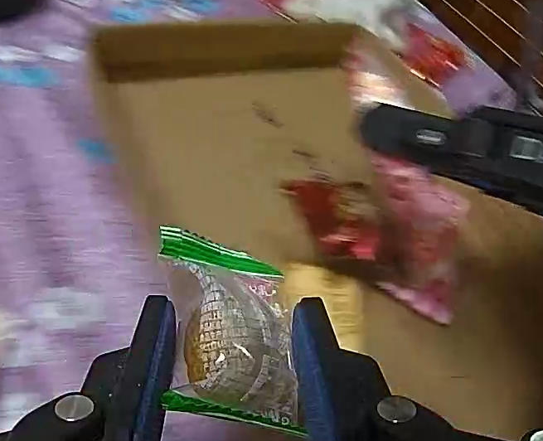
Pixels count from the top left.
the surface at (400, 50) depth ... 16.7 inches.
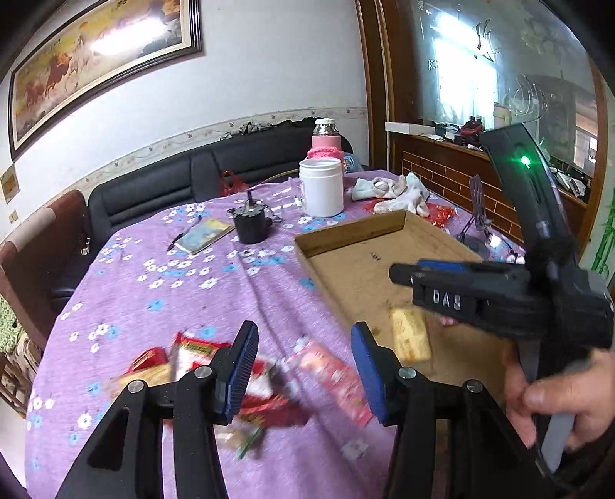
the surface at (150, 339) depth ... 9.4 inches.
